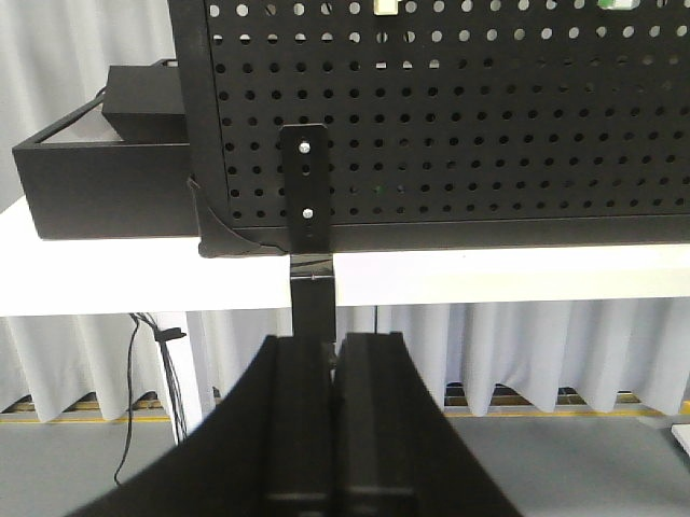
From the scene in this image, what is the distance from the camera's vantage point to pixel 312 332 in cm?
36.2

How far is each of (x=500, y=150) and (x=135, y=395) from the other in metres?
1.279

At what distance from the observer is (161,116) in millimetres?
373

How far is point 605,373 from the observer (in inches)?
51.54

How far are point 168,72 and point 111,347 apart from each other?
1.044m

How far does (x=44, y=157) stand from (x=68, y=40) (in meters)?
0.792

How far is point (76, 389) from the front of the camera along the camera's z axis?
1361 millimetres

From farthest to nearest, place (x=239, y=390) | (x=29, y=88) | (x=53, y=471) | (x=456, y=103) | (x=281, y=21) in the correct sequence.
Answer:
1. (x=53, y=471)
2. (x=29, y=88)
3. (x=456, y=103)
4. (x=281, y=21)
5. (x=239, y=390)

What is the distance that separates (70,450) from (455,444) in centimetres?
144.5

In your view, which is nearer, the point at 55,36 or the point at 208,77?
the point at 208,77

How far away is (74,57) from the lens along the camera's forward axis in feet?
3.424

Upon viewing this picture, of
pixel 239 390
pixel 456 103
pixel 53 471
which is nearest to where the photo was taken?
pixel 239 390

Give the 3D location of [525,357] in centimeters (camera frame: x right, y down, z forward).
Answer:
(48.3, 30.3, 132.6)

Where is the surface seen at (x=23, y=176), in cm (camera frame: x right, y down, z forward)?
(-21.9, -4.2, 37.8)

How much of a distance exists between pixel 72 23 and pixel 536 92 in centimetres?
96.9

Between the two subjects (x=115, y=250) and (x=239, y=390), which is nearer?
(x=239, y=390)

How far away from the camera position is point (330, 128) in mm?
334

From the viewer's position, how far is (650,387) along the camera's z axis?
134.1cm

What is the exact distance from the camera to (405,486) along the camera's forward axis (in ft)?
0.223

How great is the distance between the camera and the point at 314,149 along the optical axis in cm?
33.7

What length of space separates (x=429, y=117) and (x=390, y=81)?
3.5 cm

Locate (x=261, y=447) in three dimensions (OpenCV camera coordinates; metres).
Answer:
(-0.010, 0.030, 0.075)

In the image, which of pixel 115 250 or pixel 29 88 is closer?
pixel 115 250
